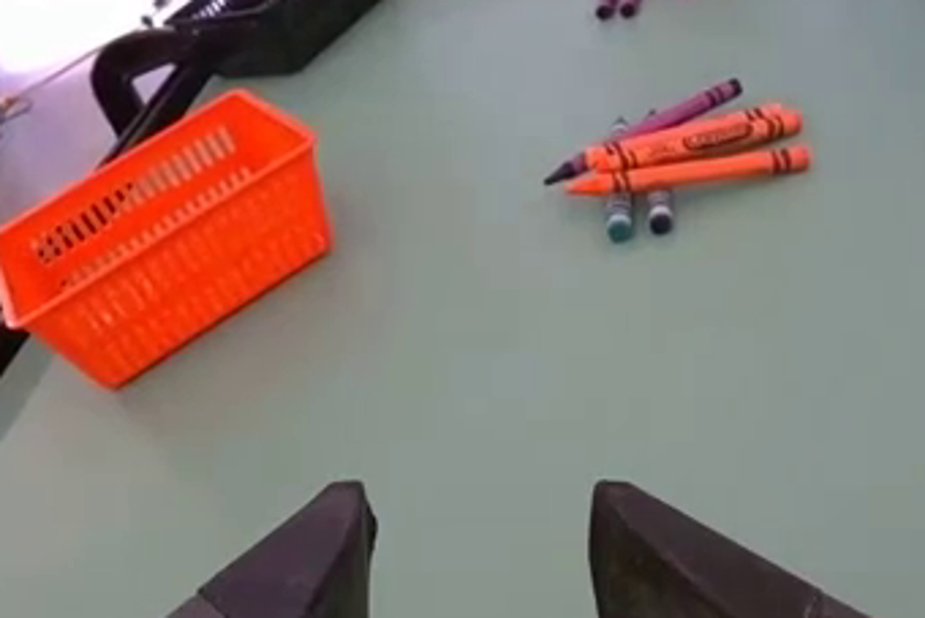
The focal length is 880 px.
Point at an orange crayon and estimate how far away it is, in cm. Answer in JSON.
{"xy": [711, 137], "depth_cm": 35.9}
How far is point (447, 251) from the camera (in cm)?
39.3
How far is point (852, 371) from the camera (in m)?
0.265
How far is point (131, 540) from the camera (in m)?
0.332
